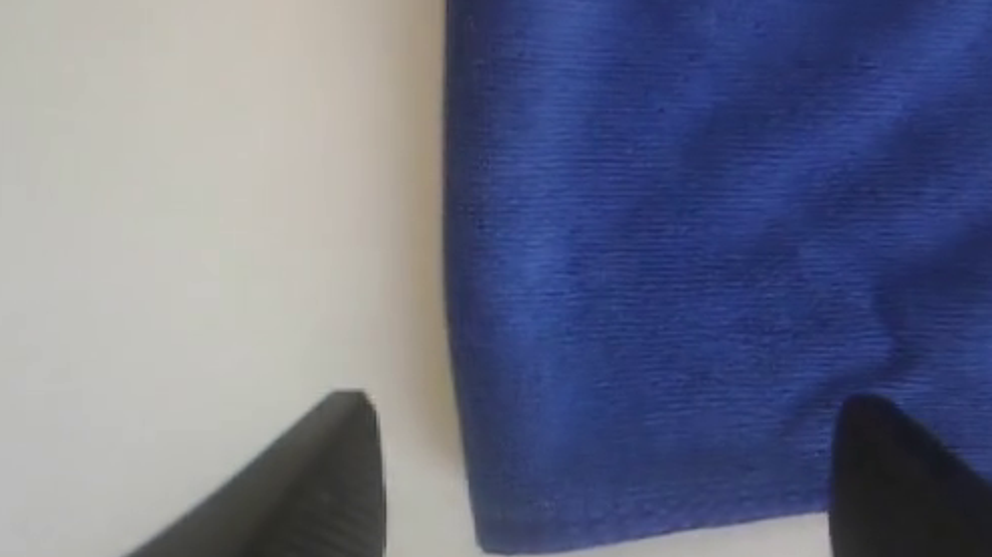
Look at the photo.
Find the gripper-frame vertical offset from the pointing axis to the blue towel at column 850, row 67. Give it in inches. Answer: up: 1.3
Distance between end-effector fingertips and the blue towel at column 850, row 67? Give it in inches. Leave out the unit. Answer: 3.8
